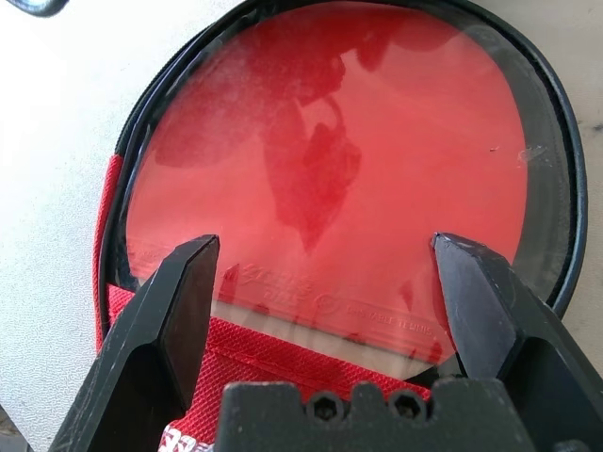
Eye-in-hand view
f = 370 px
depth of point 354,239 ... 129 millimetres.
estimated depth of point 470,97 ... 142 millimetres.
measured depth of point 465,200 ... 129 millimetres.
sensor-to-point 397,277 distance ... 123 millimetres.
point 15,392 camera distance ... 150 millimetres.
